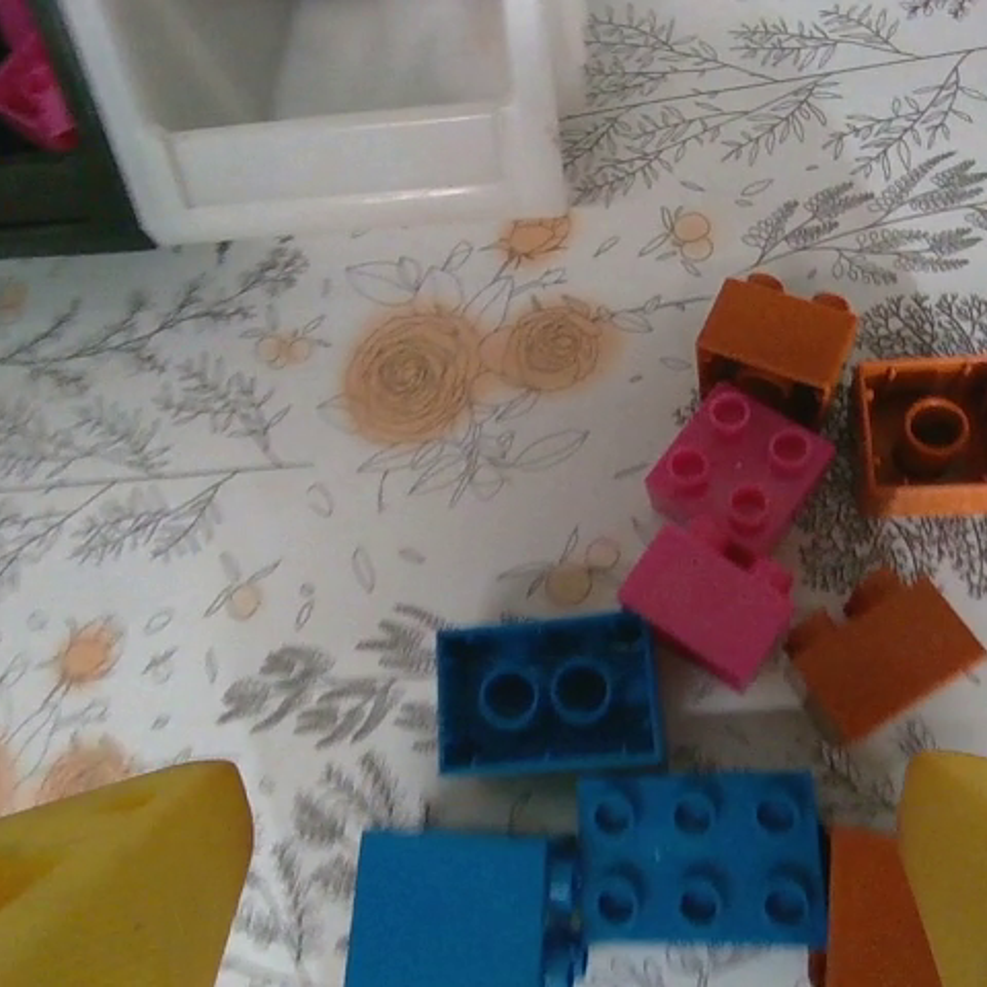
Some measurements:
Should I advise someone starting from the blue six-stud brick located at (700, 852) to search to the left in the image for the upturned brick located at (936, 432)? no
Viewed from the camera, which direction does the blue six-stud brick located at (700, 852) move if it trades places with the blue two-stud brick located at (550, 693): right or left? left
Working up from the photo's lower edge, would the blue two-stud brick located at (550, 693) be met sooner than the blue six-stud brick located at (700, 852)? no
